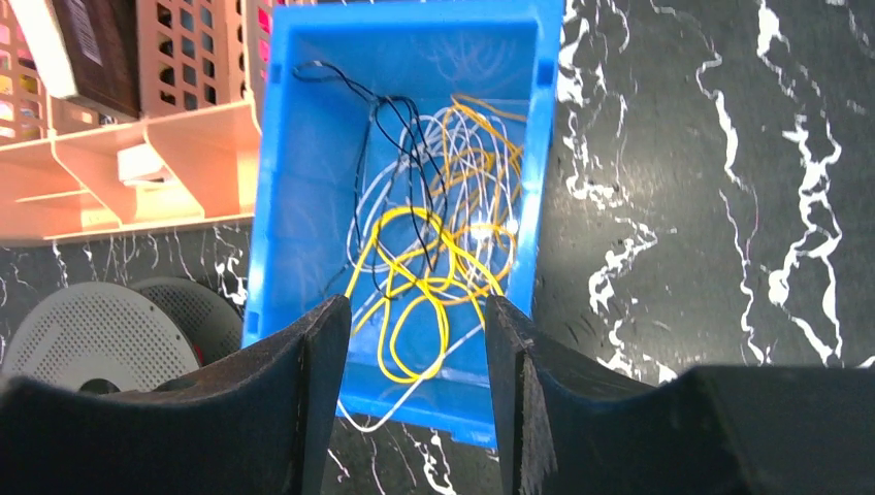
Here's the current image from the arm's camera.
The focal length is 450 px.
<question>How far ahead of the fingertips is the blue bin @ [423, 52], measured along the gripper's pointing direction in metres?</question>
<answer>0.161 m</answer>
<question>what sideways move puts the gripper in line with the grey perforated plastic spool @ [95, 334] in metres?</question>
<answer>Left 0.245 m</answer>
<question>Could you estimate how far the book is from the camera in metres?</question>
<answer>0.198 m</answer>
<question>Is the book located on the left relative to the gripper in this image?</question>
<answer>Yes</answer>
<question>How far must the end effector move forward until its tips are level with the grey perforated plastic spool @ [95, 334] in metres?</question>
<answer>0.085 m</answer>
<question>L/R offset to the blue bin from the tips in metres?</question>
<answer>Right 0.002 m</answer>
